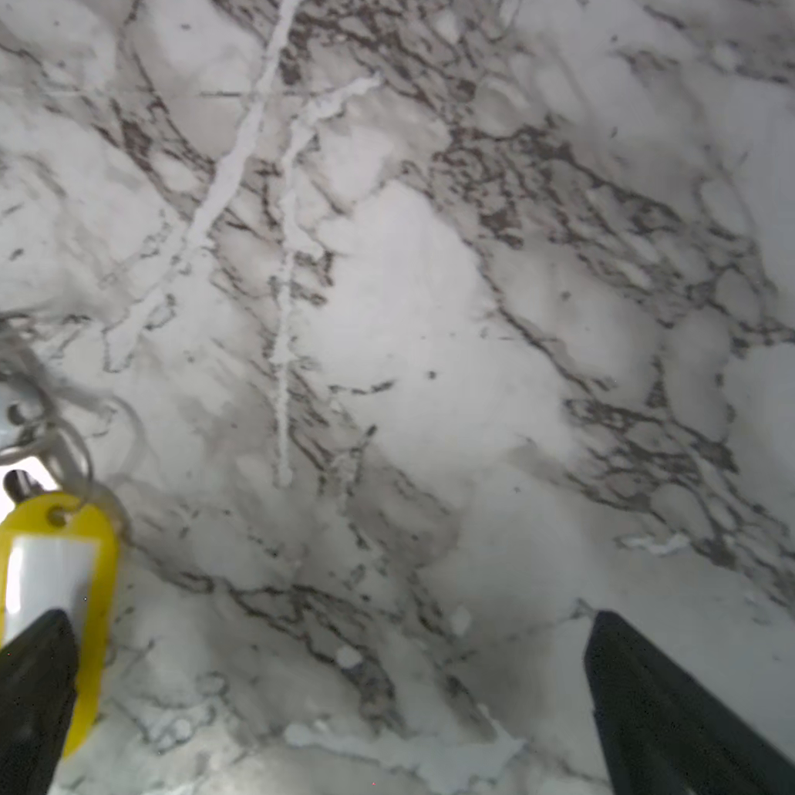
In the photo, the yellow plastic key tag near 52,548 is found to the left of the gripper.
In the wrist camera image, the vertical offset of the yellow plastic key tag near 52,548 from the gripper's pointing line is 1.2 centimeters up.
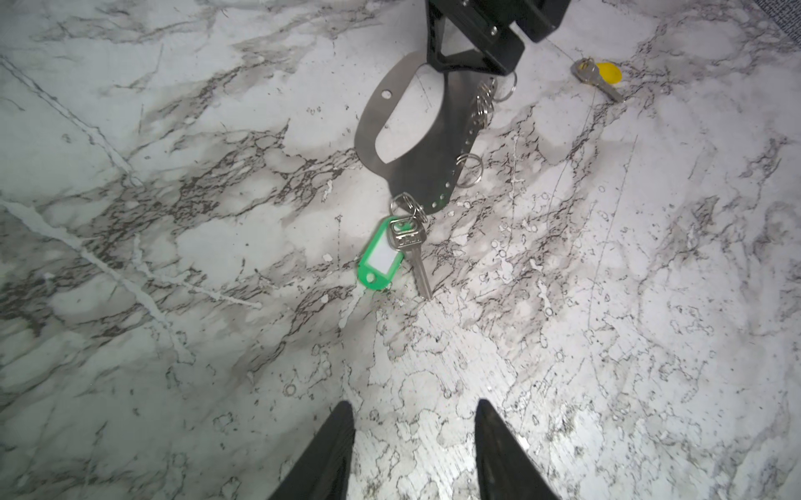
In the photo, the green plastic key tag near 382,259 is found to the left of the gripper.
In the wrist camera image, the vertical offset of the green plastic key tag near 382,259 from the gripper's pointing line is 0.7 centimeters up.
